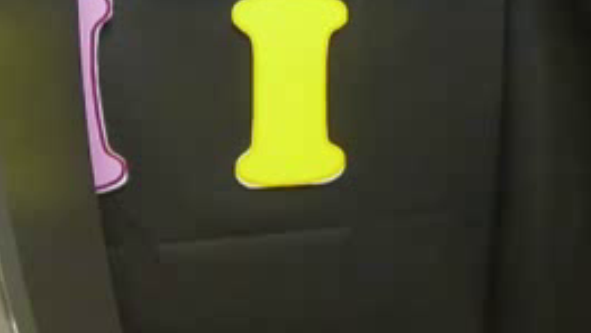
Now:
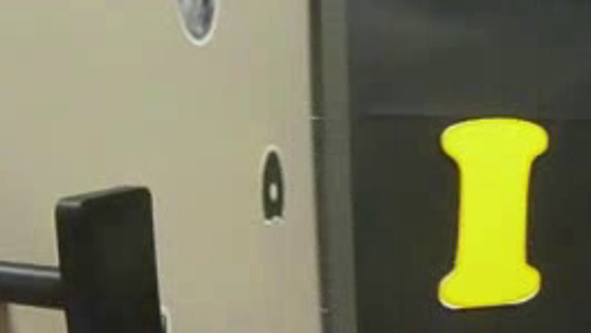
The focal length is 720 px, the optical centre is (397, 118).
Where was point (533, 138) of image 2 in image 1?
[333, 11]
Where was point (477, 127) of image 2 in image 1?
[271, 0]
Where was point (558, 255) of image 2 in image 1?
[365, 133]
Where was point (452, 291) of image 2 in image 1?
[250, 169]
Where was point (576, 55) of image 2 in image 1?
out of view
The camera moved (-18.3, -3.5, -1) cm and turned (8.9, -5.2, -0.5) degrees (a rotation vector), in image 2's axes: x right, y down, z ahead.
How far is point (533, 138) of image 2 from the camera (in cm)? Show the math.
Match in image 1: (333, 11)
Lens distortion: too large to triangulate
Depth by eye ≈ 98.8 cm
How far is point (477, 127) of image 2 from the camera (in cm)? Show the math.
Match in image 1: (271, 0)
Lens distortion: too large to triangulate
Depth by eye ≈ 96.8 cm
